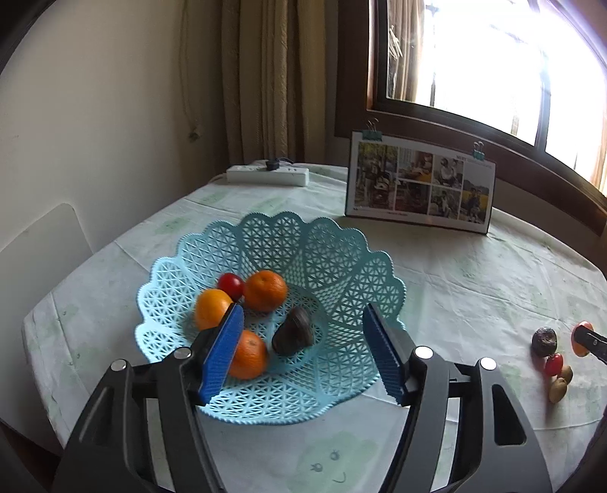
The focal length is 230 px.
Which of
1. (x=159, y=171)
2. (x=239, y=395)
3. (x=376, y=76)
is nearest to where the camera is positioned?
(x=239, y=395)

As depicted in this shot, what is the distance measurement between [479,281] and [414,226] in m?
0.15

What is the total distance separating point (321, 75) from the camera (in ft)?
2.01

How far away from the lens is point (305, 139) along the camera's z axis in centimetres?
73.2

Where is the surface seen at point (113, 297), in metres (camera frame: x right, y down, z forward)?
(-0.233, 0.060, 0.215)

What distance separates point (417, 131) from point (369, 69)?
27.4cm

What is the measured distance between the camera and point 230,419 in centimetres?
8.9

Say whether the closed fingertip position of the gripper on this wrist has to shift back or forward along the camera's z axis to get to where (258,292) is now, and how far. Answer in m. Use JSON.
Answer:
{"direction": "forward", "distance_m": 0.067}

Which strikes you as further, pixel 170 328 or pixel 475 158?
pixel 475 158

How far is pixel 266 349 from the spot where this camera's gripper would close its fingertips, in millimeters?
56

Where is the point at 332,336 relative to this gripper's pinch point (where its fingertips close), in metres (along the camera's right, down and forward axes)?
(0.027, 0.042, 0.062)

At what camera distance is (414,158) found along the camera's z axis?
0.33 meters

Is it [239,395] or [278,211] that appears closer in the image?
[239,395]

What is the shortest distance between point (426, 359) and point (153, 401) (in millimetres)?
195

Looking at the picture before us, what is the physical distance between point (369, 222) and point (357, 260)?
0.16 meters

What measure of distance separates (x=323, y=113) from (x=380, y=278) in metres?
0.70

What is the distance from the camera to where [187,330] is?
17.6cm

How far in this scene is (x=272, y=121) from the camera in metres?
0.69

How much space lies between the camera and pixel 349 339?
0.583 ft

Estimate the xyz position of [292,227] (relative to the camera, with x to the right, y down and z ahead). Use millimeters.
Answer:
(-10, -24, 261)

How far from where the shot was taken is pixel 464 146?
1.898ft

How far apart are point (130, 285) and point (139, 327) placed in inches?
5.66

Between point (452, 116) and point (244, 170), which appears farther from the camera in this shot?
point (452, 116)

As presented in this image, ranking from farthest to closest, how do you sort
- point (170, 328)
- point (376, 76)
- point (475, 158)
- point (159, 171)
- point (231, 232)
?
1. point (376, 76)
2. point (159, 171)
3. point (475, 158)
4. point (231, 232)
5. point (170, 328)

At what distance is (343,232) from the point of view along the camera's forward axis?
23.8 centimetres

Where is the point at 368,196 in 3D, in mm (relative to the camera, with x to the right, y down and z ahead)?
(110, -85, 363)

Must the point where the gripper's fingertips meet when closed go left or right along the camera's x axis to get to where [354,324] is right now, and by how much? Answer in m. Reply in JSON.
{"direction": "right", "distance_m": 0.045}
